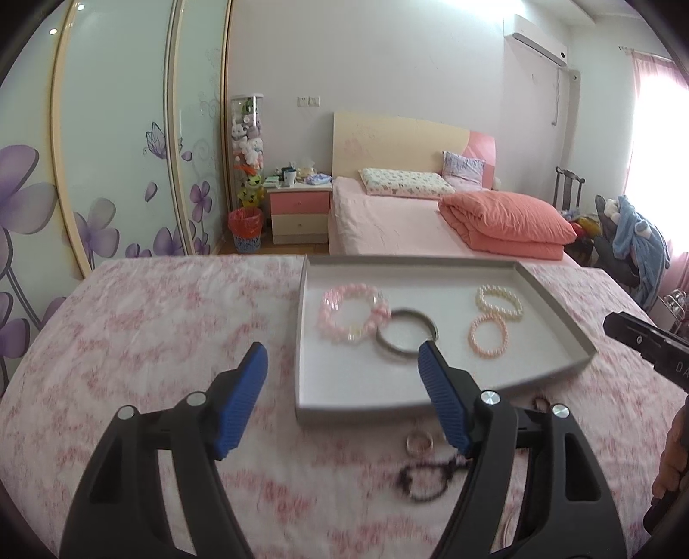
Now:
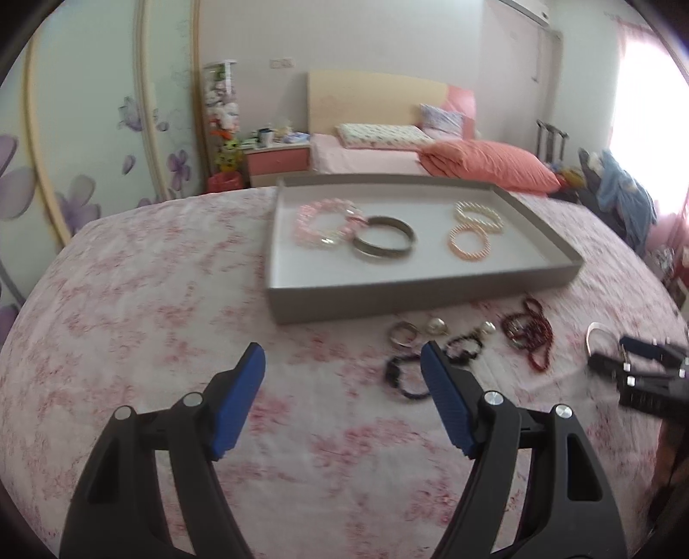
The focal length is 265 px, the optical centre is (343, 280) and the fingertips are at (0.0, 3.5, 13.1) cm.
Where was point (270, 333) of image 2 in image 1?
[294, 434]
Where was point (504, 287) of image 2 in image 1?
[518, 389]
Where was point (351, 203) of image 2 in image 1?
[375, 289]
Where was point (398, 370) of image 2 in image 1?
[409, 478]
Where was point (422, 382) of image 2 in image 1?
[430, 485]
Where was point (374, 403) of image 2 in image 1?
[386, 504]
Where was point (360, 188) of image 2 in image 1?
[385, 270]
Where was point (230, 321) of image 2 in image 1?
[256, 418]
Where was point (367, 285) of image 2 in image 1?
[389, 407]
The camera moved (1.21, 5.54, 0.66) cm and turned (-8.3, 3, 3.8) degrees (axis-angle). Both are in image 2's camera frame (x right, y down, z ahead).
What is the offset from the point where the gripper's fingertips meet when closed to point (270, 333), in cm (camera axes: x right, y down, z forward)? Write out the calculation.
In image 1: (294, 434)
Lens distortion: too large to triangulate
Depth by eye ≈ 17.7 cm
Right of the camera ≈ -5.1 cm
Down from the camera ≈ 3.6 cm
From the fingertips = (right, down, depth) - fingertips = (-5.1, 3.6, 17.7) - (0.0, 3.5, 13.1) = (-5.1, 0.1, 4.6) cm
Is that point where the fingertips would close? no
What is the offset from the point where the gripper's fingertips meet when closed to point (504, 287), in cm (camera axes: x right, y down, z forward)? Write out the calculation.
In image 1: (518, 389)
Lens distortion: too large to triangulate
Depth by eye ≈ 19.7 cm
Right of the camera ≈ 13.8 cm
Down from the camera ≈ 0.6 cm
From the fingertips = (right, down, depth) - fingertips = (13.8, 0.6, 19.7) - (0.0, 3.5, 13.1) = (13.8, -2.9, 6.6) cm
Is that point where the fingertips would close? no
